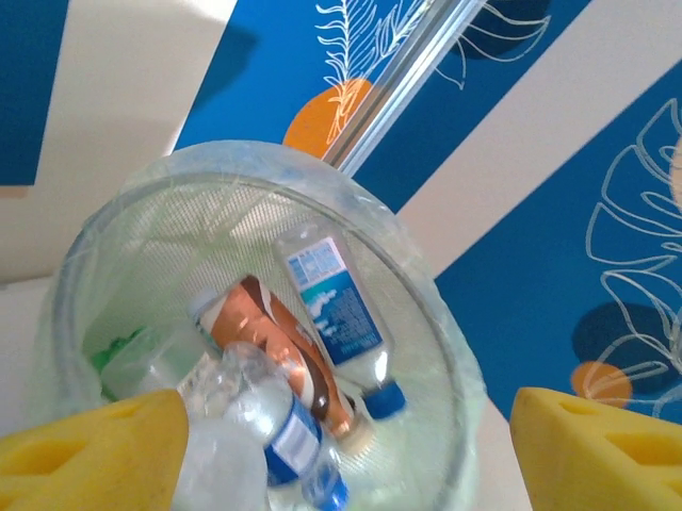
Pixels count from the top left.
Is the blue-label bottle at (x=331, y=299) within 0.04 meters of the gripper's line of approach? Reply YES or NO.
Answer: NO
Is the bin at (x=268, y=160) within 0.03 meters of the gripper's line of approach? Reply YES or NO.
Answer: NO
What depth would a depth sensor at the camera report for the bin at (x=268, y=160)? No need to be exact.
Answer: 0.32 meters
